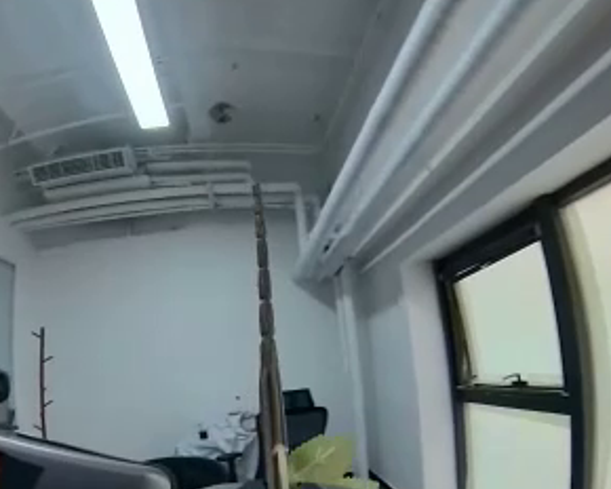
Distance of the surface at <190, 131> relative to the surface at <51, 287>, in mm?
1894
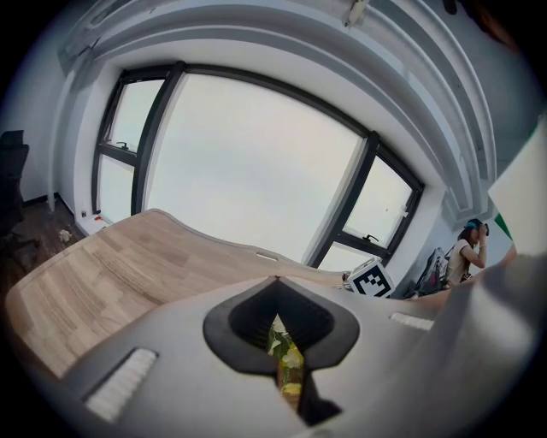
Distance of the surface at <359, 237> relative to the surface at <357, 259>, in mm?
277
